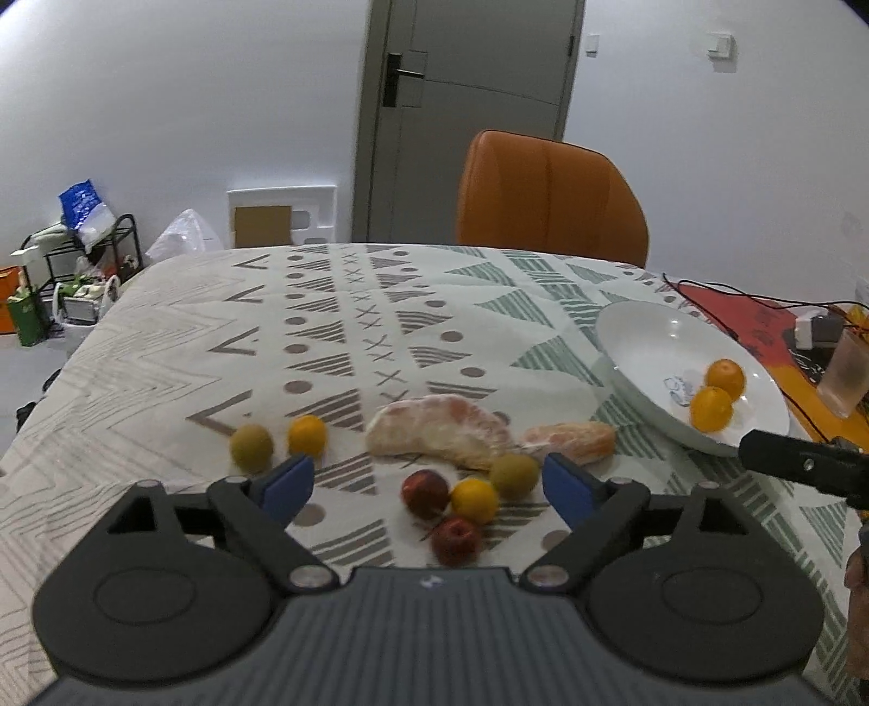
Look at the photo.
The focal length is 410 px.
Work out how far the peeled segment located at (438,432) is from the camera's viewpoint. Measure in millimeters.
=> 233 mm
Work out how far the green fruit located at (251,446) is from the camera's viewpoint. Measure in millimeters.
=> 198 mm
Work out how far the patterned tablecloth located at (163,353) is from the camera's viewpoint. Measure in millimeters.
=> 272 mm
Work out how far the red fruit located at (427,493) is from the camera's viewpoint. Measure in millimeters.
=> 189 mm
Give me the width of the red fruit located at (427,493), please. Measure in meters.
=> 0.025 m
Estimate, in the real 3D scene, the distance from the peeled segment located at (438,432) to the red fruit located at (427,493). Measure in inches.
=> 2.0 in
